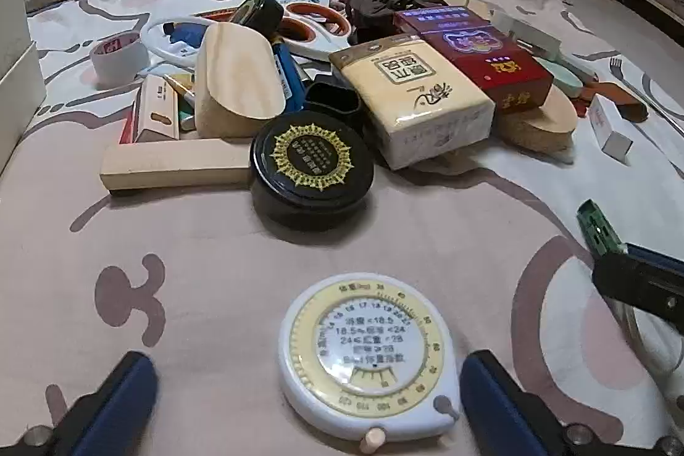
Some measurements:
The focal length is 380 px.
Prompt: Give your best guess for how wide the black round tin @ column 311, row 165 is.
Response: 48 mm

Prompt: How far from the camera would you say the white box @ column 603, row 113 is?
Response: 199 mm

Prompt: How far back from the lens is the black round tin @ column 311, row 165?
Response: 140 mm

